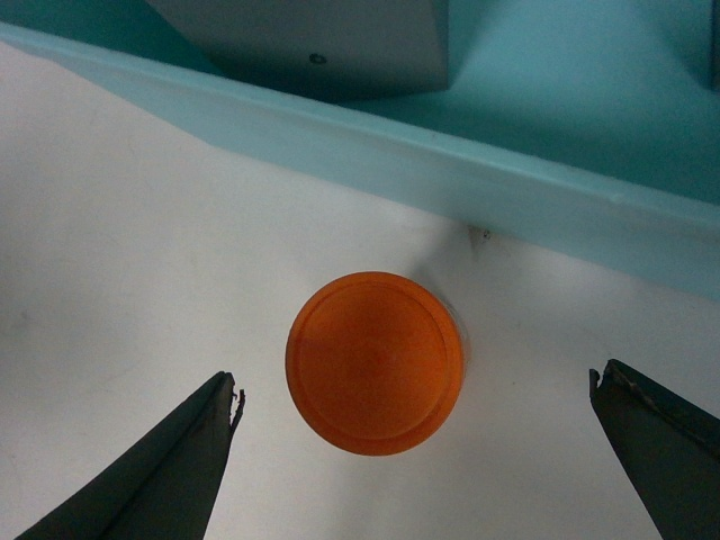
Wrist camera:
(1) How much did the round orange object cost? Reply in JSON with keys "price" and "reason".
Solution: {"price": null, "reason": "The photo can't show what it cost."}
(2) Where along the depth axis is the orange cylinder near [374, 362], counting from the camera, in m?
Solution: 0.113 m
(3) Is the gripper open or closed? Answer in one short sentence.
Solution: The gripper is open.
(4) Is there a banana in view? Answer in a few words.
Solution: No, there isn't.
